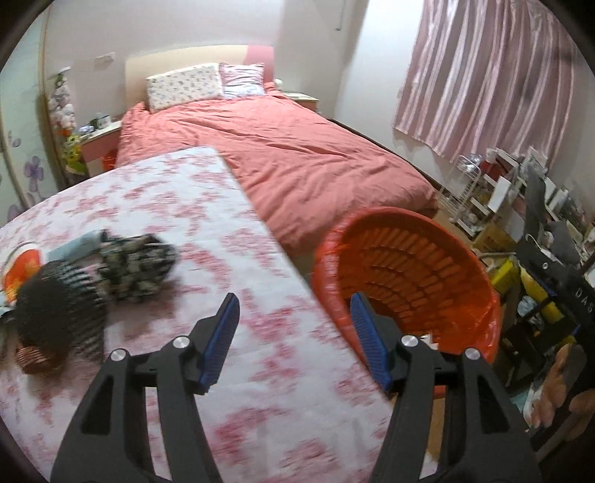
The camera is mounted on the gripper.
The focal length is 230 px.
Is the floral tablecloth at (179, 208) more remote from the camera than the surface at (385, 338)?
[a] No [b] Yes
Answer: b
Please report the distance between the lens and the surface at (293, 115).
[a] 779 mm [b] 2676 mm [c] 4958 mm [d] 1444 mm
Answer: d
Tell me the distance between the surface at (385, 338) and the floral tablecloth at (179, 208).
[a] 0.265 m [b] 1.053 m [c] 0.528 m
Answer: a
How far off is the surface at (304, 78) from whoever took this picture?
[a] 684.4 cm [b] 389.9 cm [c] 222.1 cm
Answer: c
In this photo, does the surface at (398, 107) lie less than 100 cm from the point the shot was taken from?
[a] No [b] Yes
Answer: a
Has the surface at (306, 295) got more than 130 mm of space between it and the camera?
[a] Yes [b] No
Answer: a
